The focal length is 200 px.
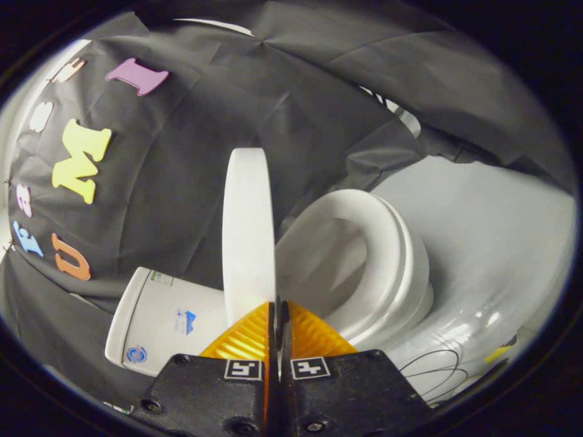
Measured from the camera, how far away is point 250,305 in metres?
0.128

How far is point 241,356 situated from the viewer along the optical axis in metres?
0.073

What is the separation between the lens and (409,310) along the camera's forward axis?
0.778 ft

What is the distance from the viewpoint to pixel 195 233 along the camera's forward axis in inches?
36.80

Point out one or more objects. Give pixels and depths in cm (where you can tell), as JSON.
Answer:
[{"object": "seat", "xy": [373, 257], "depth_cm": 26.5}, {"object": "tank", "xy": [164, 320], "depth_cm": 35.8}, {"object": "bowl", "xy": [338, 257]}, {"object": "lid", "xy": [248, 232]}, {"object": "pale floor", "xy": [499, 232]}]

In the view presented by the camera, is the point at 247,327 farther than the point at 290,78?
No

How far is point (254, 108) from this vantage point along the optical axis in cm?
75.3

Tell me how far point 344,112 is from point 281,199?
0.570 metres

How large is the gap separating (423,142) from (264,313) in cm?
94.3

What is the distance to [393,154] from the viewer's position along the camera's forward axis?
785mm

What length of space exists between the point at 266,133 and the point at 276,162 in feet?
0.553

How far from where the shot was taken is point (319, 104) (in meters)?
0.739

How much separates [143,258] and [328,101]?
1267 mm

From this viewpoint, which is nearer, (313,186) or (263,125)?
(263,125)

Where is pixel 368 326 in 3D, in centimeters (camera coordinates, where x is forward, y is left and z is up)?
(21.6, -10.4, -15.9)

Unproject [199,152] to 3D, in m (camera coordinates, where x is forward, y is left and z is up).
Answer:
(0.771, 0.392, 0.329)

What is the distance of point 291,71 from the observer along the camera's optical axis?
0.612 meters

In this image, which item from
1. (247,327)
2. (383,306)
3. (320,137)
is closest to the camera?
(247,327)
